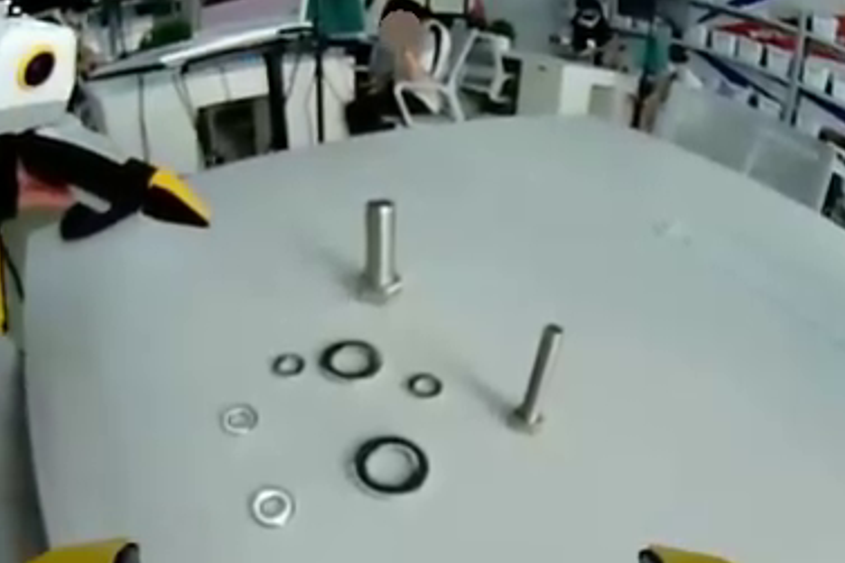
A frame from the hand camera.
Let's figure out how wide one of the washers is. 1.3 in
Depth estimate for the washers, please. 8.5 in
